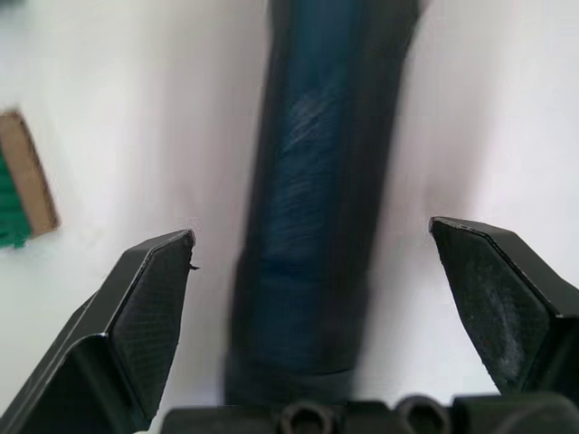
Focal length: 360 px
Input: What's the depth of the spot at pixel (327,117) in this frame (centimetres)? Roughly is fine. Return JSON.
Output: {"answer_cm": 9}
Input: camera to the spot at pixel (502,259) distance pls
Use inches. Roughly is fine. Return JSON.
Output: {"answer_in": 3}
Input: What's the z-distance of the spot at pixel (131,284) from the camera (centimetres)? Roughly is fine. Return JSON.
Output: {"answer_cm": 7}
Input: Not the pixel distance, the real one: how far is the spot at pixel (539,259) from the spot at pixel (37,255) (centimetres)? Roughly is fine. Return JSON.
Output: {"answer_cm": 15}
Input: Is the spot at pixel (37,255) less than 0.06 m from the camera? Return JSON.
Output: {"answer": false}
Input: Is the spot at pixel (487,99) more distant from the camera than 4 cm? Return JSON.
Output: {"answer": true}
